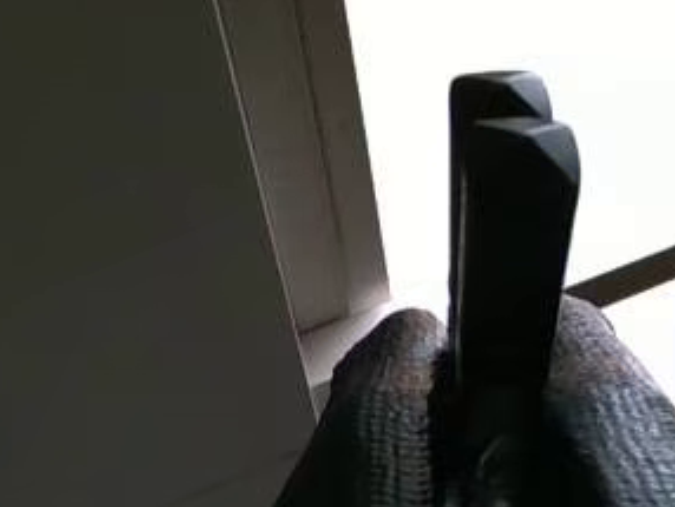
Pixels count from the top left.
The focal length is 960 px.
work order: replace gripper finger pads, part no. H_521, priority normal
Q1. Tell me how far into the scene the spot at pixel (492,425) sits, measured from the camera. Give it in meters. Digits only.
A1. 0.078

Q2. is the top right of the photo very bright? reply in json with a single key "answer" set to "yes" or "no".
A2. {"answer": "yes"}

Q3. Who's farther from the camera here, the spot near (508,220) or the spot at pixel (86,277)?
A3. spot at pixel (86,277)

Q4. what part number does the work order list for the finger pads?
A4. the part number listed is H_521.

Q5. Is the spot at pixel (24,53) located more distant from the camera compared to the spot at pixel (355,491)? Answer yes or no.
A5. Yes

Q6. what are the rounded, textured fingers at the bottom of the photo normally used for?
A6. they're normally used for gripping and picking things up.

Q7. How far away from the viewer does the spot at pixel (352,394) sit (meters)? Digits only.
A7. 0.076

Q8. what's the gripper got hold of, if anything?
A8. it seems to be holding a black object with two bar-like ends and angled tips.

